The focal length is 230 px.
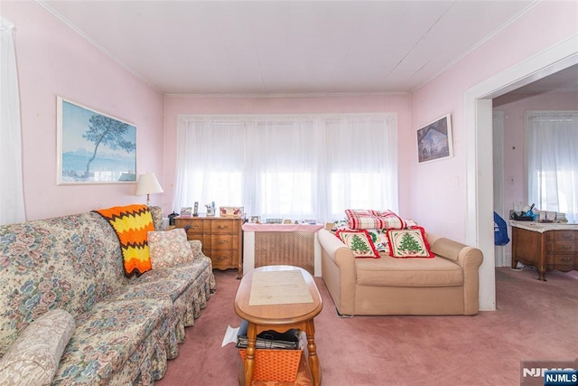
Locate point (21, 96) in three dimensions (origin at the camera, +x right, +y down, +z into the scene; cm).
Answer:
(-191, -69, 165)

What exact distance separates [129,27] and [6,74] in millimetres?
975

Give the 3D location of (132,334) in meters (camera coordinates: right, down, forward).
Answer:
(-0.86, 0.77, 1.26)

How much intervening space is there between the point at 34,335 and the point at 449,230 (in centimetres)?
350

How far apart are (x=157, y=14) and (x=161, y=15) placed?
28 mm

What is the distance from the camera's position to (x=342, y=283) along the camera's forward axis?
221 centimetres

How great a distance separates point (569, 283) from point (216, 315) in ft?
14.1

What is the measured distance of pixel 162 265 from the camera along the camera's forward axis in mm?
2252

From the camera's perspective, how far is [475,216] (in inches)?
93.2

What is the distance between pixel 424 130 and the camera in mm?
3188

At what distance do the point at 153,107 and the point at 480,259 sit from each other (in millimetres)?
4307

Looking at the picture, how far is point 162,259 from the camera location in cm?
226

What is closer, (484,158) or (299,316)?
(299,316)

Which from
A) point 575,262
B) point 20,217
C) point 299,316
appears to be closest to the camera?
point 299,316

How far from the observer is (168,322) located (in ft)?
5.44

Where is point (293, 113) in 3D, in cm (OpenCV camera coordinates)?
(8, -122, 355)

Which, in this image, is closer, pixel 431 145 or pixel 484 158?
pixel 484 158

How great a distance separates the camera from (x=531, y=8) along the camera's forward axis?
71.1 inches

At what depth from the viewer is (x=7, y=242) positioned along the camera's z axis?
4.24ft

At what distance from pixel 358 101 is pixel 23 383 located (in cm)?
398

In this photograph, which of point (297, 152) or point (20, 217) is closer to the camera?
point (20, 217)

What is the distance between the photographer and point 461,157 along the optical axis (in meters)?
2.54

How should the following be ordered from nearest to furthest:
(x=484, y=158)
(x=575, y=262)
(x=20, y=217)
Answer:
(x=20, y=217), (x=484, y=158), (x=575, y=262)
